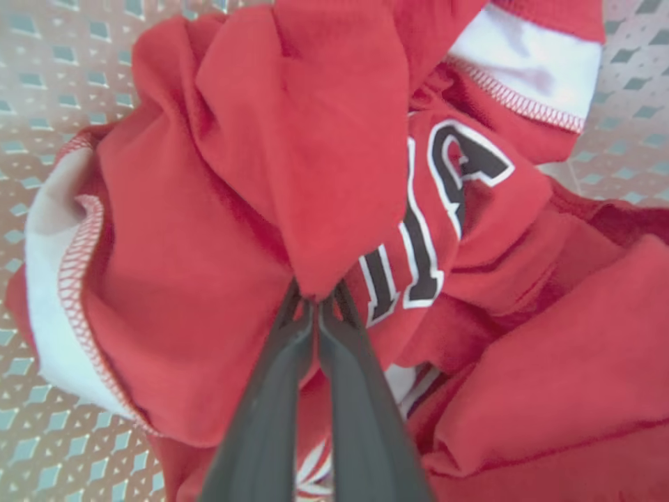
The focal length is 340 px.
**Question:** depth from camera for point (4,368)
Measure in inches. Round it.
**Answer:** Around 4 inches.

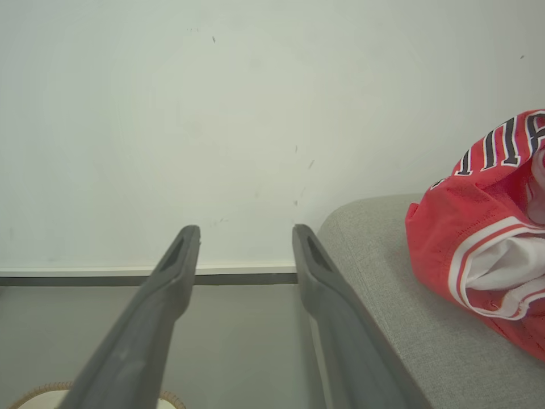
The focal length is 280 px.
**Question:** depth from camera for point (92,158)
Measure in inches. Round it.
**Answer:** Around 23 inches.

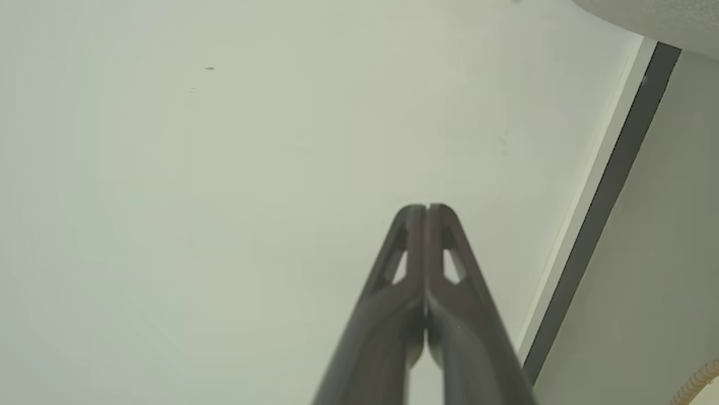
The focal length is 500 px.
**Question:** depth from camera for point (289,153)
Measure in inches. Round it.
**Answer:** Around 26 inches.

